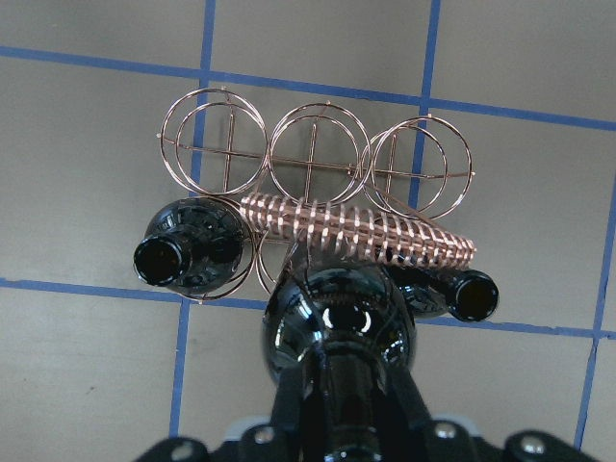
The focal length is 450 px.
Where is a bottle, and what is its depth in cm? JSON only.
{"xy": [189, 254], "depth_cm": 23.3}
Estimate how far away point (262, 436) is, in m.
0.111
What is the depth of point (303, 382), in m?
0.141
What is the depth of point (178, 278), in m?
0.229
